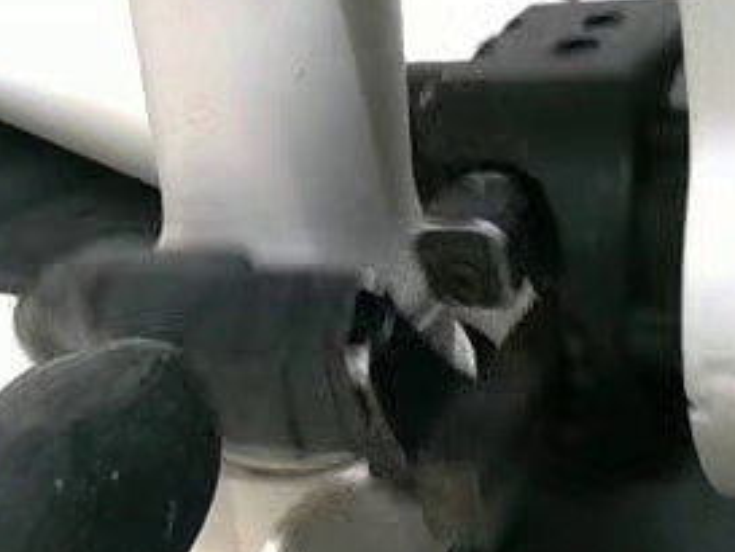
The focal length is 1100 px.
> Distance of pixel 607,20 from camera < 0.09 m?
nope
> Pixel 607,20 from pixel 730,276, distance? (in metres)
0.043
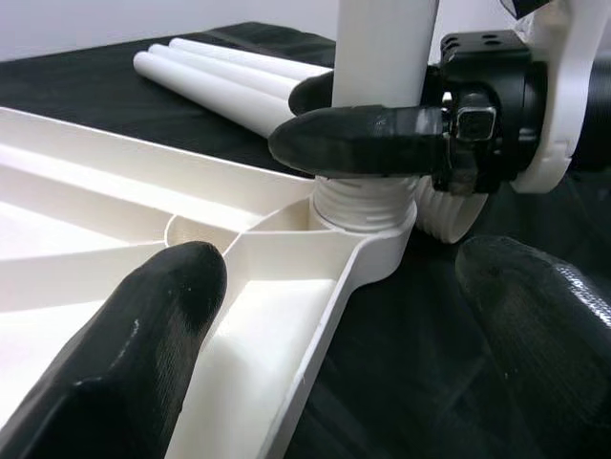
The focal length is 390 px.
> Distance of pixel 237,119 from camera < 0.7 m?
yep
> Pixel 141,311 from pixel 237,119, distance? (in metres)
0.273
